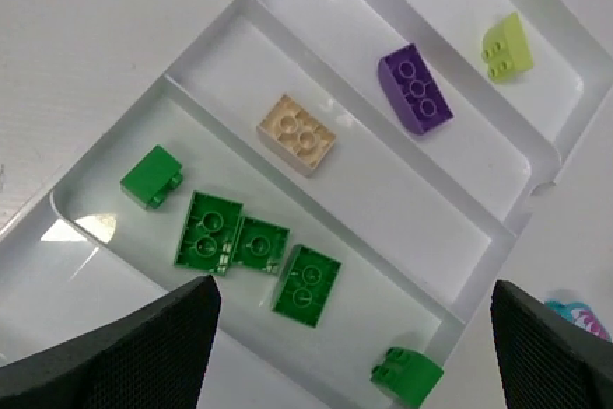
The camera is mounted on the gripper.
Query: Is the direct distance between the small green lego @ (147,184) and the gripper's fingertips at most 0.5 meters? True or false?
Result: True
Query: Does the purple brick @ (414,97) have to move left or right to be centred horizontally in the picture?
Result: Left
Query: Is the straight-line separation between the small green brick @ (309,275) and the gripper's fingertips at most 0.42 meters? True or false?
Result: True
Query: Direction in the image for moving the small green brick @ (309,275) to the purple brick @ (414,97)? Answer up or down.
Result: Up
